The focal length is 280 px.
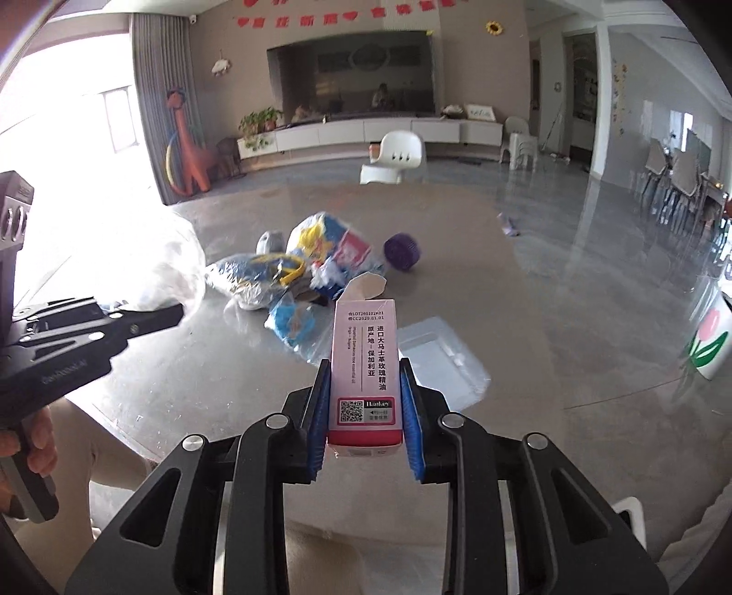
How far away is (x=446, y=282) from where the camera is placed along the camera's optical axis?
34.2 centimetres

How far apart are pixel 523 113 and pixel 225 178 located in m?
3.47

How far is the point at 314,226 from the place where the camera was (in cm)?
31.0

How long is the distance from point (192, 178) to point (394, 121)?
2178 millimetres

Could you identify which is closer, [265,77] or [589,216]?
[589,216]

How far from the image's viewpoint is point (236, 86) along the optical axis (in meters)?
2.15

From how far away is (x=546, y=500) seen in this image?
42mm

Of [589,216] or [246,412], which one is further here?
[589,216]

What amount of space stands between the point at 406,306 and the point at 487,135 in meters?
2.80

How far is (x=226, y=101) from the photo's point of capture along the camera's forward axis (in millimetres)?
2255

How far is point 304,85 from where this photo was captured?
2185 mm

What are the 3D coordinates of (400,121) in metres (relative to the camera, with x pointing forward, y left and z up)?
(2.292, -0.330, 1.726)

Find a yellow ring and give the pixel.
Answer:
(294, 272)

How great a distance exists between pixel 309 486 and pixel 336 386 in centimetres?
12.8

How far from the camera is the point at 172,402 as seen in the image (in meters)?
0.23

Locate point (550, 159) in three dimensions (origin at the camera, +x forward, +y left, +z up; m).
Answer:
(2.941, -2.577, 1.975)

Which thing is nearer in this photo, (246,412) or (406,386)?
(406,386)

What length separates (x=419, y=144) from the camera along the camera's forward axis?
1.38m
